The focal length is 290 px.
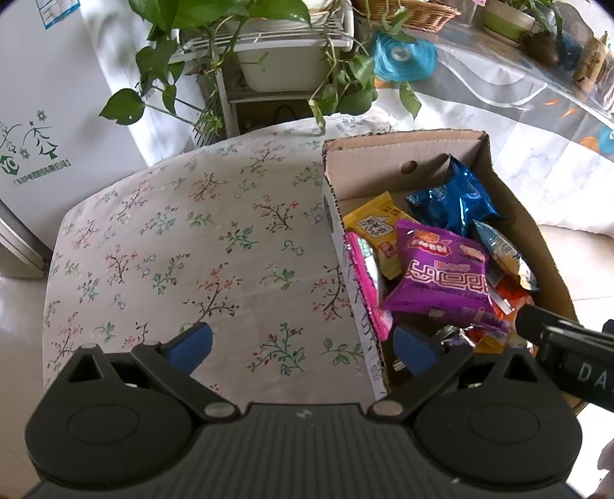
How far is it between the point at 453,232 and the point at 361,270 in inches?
5.09

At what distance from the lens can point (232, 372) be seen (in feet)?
0.731

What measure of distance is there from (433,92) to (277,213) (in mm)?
334

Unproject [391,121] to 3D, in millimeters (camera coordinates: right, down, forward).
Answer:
(142, -220, 412)

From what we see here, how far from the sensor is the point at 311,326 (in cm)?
24.3

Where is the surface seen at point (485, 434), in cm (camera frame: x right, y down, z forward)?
(3.9, 3.8, 4.4)

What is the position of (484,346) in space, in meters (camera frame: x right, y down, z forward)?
(0.120, 0.059, 0.155)

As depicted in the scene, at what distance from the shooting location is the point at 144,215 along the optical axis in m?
0.323

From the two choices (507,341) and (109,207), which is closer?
(507,341)

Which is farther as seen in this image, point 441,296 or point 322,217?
point 322,217

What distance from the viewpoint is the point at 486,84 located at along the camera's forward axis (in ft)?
1.101

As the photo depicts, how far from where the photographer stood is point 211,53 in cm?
25.2

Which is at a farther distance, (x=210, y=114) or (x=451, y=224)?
(x=210, y=114)

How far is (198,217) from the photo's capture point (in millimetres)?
315

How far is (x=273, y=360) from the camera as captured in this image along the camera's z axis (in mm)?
228

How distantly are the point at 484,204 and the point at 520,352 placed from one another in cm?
20.1

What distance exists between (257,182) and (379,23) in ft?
0.984

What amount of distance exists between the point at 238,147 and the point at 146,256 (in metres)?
0.205

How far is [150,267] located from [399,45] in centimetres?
44.4

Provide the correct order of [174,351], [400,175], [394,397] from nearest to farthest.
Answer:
[394,397], [174,351], [400,175]

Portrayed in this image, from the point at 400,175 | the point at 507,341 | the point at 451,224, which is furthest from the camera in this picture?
the point at 400,175

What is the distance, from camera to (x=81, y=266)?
0.938 ft

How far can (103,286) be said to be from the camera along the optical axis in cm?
26.9
